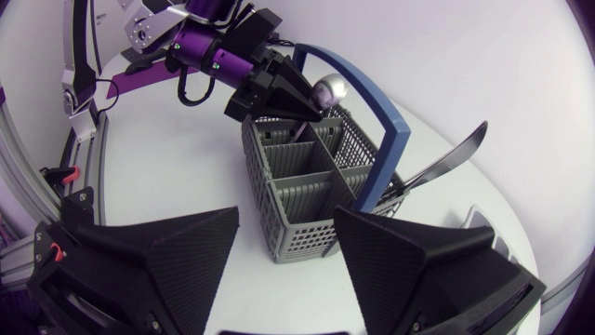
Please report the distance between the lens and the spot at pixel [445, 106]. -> around 550 millimeters
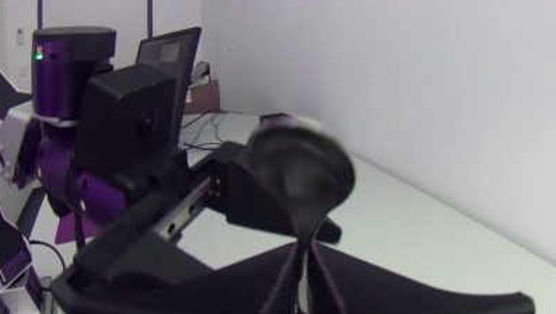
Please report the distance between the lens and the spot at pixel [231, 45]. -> around 1917 millimeters
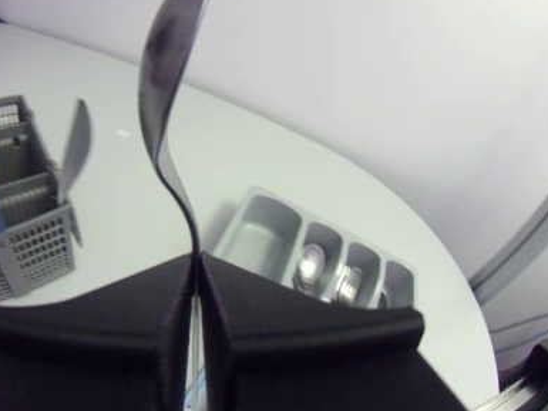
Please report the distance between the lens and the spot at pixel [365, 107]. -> around 675 millimeters
